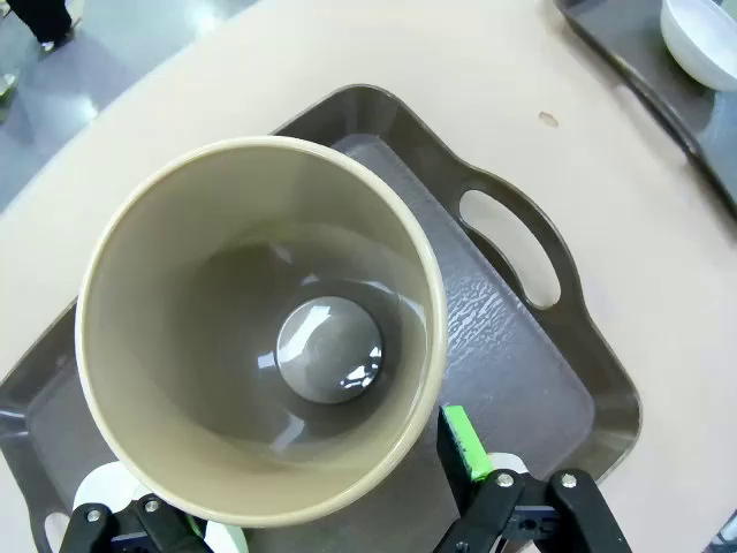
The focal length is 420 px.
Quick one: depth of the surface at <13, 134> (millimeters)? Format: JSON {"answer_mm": 1279}
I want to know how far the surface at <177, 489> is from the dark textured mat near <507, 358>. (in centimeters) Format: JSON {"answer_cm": 20.4}
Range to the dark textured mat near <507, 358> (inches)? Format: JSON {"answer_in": 9.3}
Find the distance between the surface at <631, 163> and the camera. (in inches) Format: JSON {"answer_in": 10.1}
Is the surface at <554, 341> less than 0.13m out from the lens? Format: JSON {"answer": false}
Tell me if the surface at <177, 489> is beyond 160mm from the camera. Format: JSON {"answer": false}
